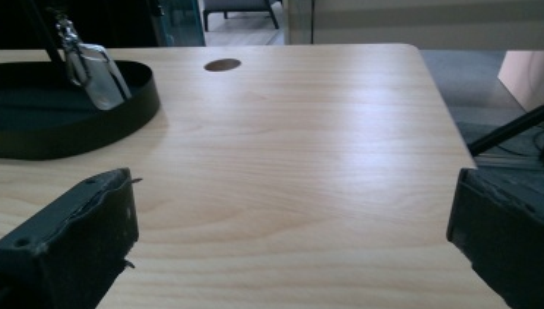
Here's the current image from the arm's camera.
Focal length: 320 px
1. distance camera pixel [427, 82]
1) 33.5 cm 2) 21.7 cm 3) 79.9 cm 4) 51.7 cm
1) 33.5 cm
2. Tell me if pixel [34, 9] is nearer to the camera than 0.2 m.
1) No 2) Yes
1) No
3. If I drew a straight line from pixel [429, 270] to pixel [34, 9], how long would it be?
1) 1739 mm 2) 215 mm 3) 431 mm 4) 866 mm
3) 431 mm
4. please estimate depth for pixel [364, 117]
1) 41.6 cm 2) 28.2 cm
2) 28.2 cm
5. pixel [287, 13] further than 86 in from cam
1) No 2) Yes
1) No
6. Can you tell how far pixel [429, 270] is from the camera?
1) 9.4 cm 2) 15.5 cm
2) 15.5 cm
